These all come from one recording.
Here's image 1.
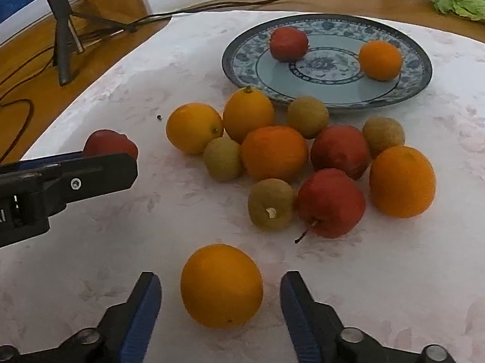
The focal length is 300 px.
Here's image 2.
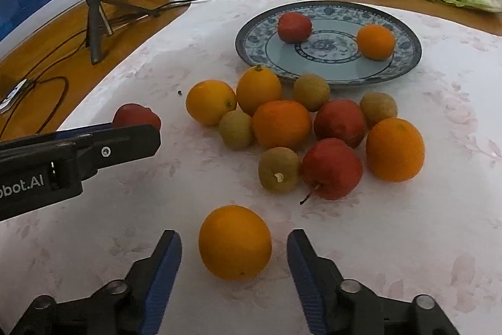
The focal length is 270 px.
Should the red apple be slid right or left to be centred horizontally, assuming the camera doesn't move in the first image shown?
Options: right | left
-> right
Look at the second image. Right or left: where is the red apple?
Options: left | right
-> left
